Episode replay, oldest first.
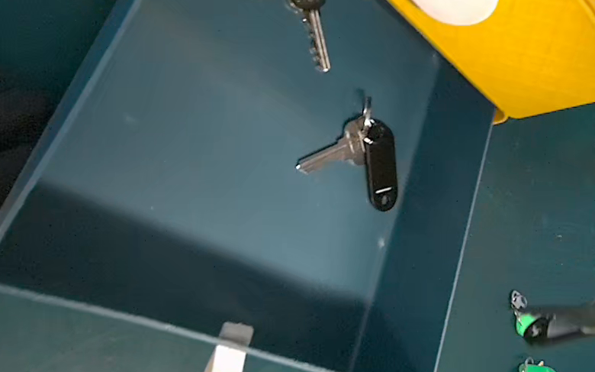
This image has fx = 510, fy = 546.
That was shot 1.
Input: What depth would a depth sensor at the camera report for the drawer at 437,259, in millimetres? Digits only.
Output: 258
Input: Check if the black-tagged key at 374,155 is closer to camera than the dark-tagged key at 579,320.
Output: no
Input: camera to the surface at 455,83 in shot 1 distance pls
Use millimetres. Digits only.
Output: 287
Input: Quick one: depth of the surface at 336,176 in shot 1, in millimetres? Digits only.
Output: 273
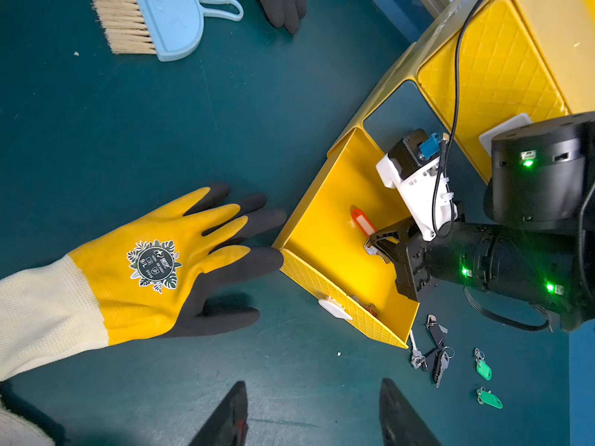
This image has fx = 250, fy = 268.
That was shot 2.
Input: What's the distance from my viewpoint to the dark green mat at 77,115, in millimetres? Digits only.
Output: 242
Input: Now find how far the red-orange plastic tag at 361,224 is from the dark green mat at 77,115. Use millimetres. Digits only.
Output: 310
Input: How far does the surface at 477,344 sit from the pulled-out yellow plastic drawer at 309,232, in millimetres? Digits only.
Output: 371
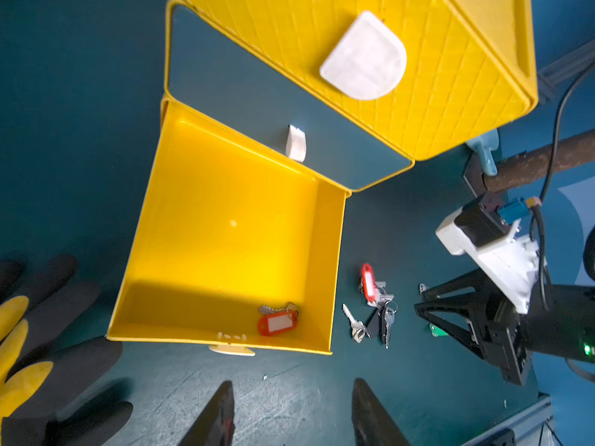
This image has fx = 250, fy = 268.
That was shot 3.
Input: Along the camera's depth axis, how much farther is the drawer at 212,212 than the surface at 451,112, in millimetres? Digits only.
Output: 117
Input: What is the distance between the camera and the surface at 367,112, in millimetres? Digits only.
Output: 153
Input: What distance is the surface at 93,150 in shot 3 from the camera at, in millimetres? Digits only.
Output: 221
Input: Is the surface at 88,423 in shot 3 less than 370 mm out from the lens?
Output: yes
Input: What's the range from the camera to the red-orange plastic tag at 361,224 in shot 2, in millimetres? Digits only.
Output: 330
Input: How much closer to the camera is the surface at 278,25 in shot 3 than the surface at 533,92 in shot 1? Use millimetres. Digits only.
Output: 105
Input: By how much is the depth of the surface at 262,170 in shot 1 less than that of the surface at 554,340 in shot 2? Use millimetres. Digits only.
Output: 264
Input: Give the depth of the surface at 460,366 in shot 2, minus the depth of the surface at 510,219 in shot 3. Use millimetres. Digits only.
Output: 177
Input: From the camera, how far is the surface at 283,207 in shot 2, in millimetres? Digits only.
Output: 305
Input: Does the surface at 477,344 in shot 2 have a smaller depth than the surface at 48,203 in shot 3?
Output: no
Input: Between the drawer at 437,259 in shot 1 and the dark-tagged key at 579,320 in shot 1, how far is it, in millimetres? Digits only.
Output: 85
